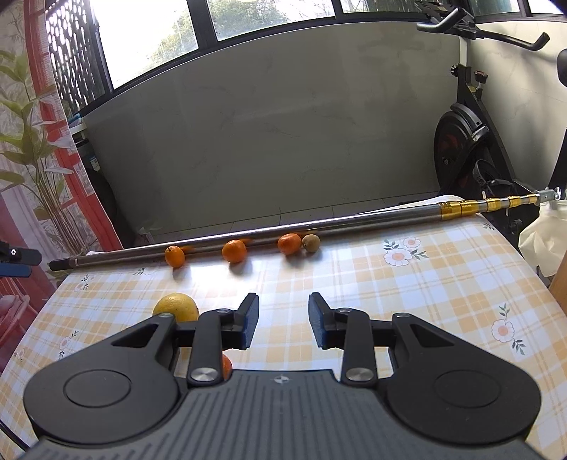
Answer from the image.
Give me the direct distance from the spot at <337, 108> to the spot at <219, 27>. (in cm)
78.8

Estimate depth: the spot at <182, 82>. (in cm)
112.2

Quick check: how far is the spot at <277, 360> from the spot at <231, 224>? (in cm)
132.9

